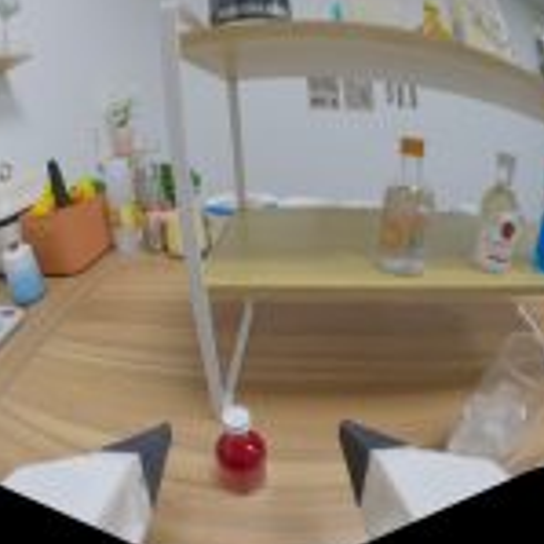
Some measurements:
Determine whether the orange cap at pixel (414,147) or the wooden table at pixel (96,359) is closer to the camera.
orange cap
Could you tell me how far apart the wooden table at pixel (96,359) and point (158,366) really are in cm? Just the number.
9.4
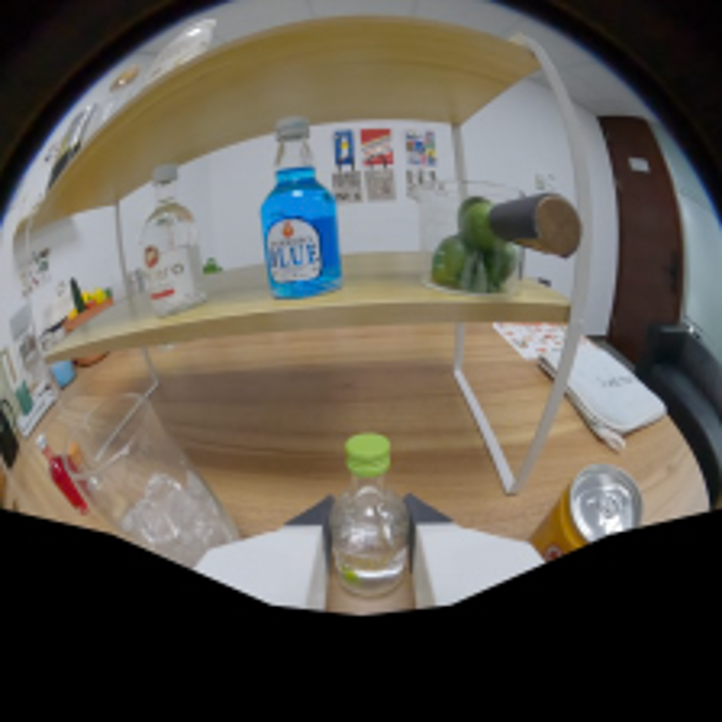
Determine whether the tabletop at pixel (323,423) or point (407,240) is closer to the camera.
tabletop at pixel (323,423)
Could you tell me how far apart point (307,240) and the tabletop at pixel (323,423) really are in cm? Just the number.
21.3
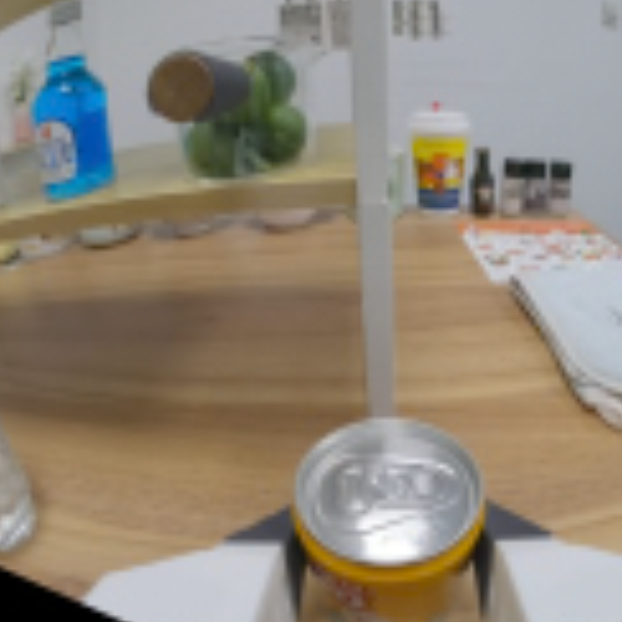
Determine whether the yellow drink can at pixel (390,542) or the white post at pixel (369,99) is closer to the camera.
yellow drink can
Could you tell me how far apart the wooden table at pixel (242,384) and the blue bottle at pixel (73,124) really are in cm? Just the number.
20.7
